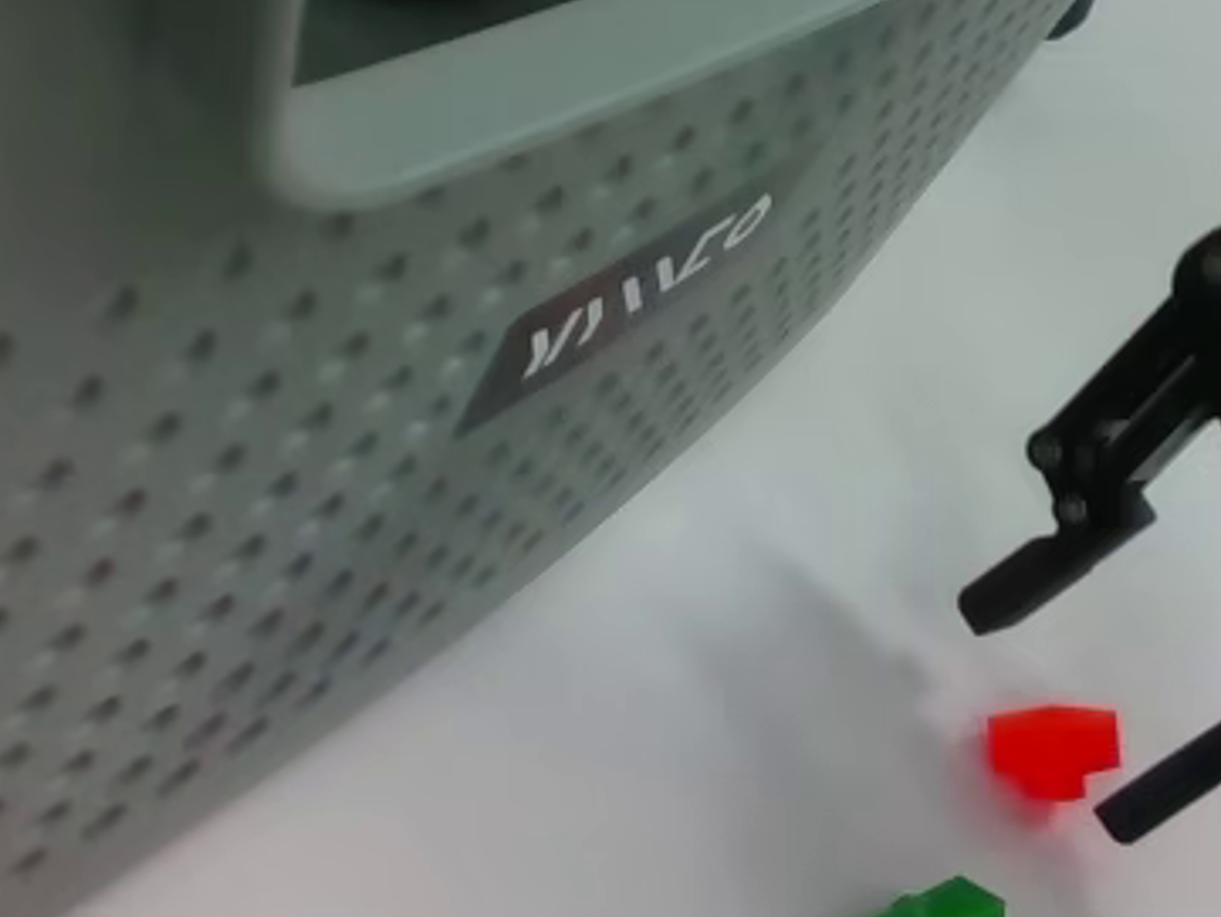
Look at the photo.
Q: Exceeds 0.03 meters in width: the small red block? Answer yes or no.
A: No
Q: Work out how long the small red block is. Reply in plain English.
A: It comes to about 0.021 meters.
Q: i need the depth for the storage bin
Reply in plain English.
A: Estimated at 0.147 meters.
Q: Tell me how far into the scene the small red block sits, measured from the camera. Reply in plain English.
A: The depth is 0.340 meters.
